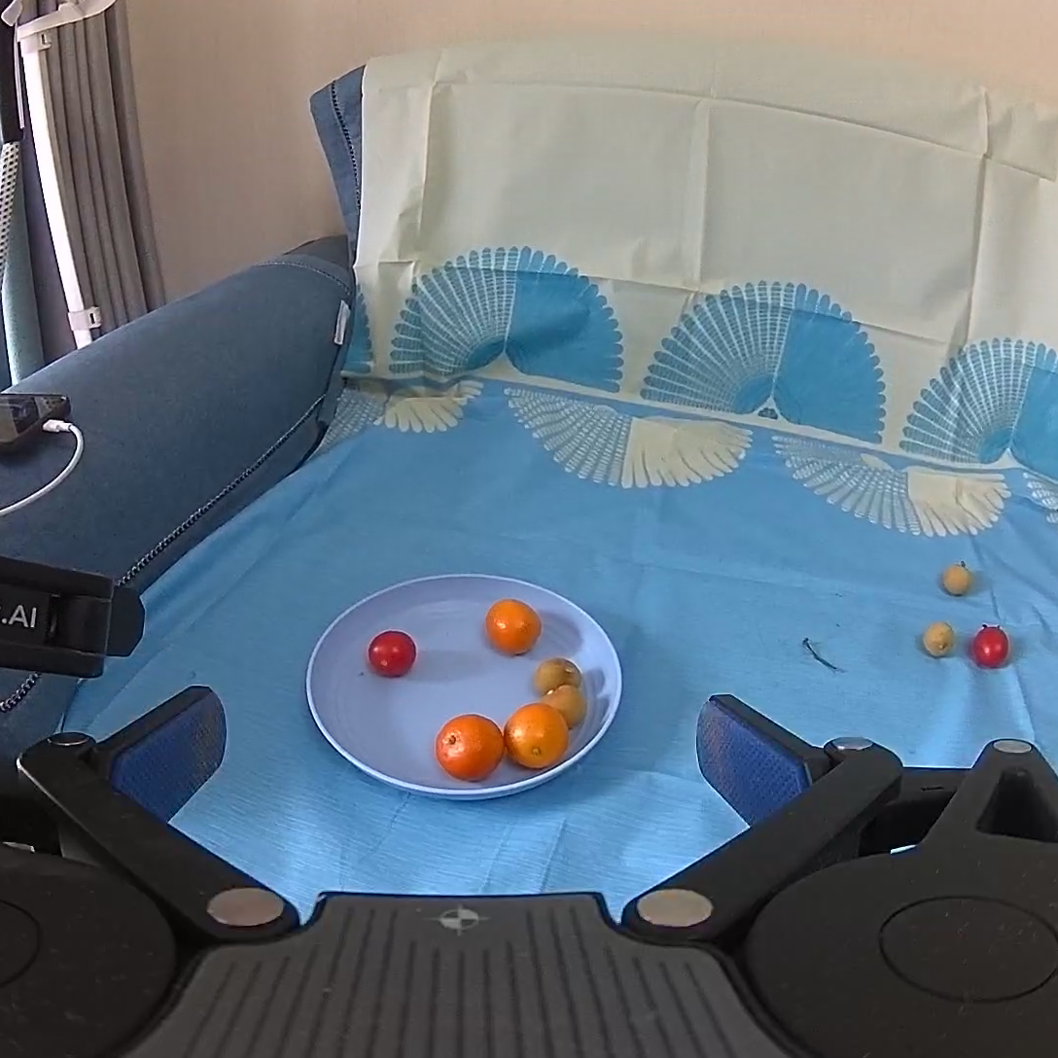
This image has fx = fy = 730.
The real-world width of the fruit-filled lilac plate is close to nineteen centimetres.
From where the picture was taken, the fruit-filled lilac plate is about forty-four centimetres away.
